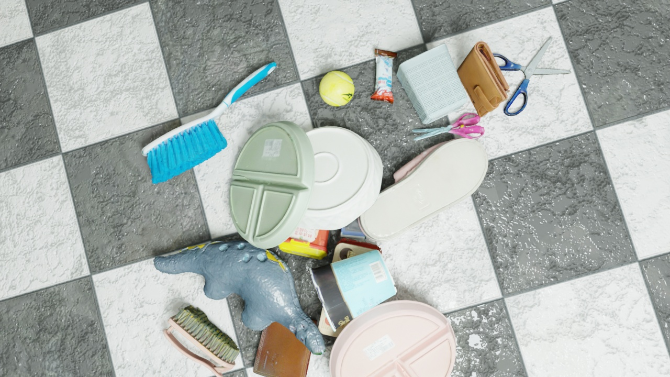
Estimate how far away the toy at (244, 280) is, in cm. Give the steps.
Edges: (167, 255), (322, 354)
Physical size: about 33.0 cm
Size in pixels = sqrt((322 - 167)^2 + (354 - 255)^2) = 184 px
Focal length: about 480 px
Depth = focal length * physical size / size in pixels = 480 * 33.0 / 184 = 86.1 cm
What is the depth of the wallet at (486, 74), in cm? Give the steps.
Edges: (469, 51), (497, 107)
Physical size: about 11.0 cm
Size in pixels = sqrt((497 - 469)^2 + (107 - 51)^2) = 63 px
Depth = focal length * physical size / size in pixels = 480 * 11.0 / 63 = 83.8 cm
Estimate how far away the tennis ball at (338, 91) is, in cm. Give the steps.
Edges: (336, 70), (336, 106)
Physical size: about 6.8 cm
Size in pixels = 106 - 70 = 36 px
Depth = focal length * physical size / size in pixels = 480 * 6.8 / 36 = 90.7 cm
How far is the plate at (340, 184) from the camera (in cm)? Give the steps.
Edges: (338, 126), (338, 229)
Physical size: about 18.4 cm
Size in pixels = 229 - 126 = 103 px
Depth = focal length * physical size / size in pixels = 480 * 18.4 / 103 = 85.7 cm
